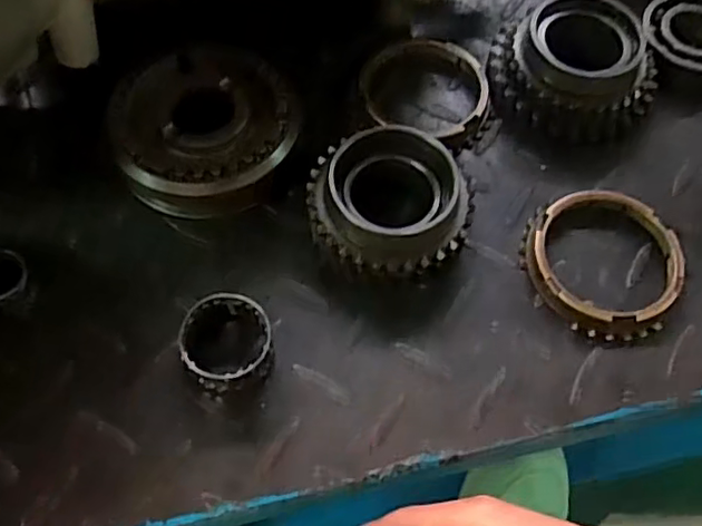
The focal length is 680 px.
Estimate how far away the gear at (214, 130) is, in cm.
29.3
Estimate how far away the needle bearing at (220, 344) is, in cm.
25.4
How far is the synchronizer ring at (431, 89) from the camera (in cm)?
31.7
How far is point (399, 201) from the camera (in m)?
0.260
